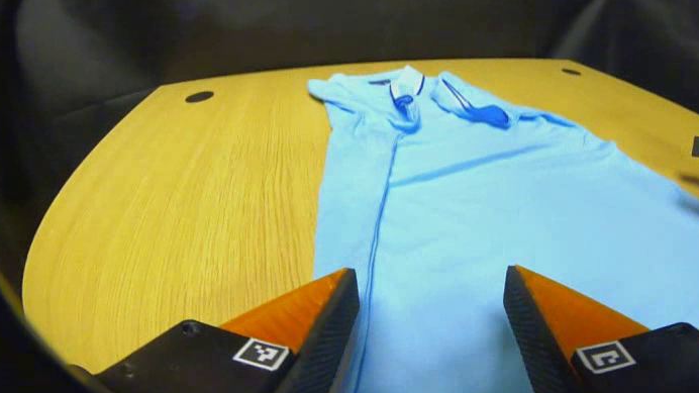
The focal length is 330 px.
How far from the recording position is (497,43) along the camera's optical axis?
0.654 meters

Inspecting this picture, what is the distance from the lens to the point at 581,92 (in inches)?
17.61

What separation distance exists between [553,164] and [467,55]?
54.1cm

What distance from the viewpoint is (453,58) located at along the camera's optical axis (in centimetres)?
67.6

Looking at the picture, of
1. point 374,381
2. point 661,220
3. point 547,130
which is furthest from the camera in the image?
point 547,130

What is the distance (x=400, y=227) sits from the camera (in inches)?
9.07

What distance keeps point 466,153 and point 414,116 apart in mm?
95

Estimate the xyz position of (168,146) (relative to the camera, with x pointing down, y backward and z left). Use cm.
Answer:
(-5.8, -36.9, 24.0)

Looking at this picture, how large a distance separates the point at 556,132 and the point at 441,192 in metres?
0.191

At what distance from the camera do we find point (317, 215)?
0.810 ft

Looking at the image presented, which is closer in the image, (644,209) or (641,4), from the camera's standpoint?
(644,209)

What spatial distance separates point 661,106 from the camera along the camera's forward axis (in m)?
0.376

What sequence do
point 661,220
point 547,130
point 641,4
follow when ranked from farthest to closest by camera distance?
point 641,4 > point 547,130 > point 661,220

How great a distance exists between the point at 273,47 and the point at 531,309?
2.251ft

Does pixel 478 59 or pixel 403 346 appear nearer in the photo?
pixel 403 346

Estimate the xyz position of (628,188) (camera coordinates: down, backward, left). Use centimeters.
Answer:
(0.4, -22.0, -25.6)

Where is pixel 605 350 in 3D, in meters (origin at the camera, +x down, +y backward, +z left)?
(0.054, -0.060, -0.064)

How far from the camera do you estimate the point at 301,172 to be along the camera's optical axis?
0.303m

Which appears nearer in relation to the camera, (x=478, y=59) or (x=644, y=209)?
(x=644, y=209)

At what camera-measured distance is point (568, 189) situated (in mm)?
237

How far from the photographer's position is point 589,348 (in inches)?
2.52

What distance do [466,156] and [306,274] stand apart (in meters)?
0.198

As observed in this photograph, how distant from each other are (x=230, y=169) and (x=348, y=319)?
23.1 centimetres
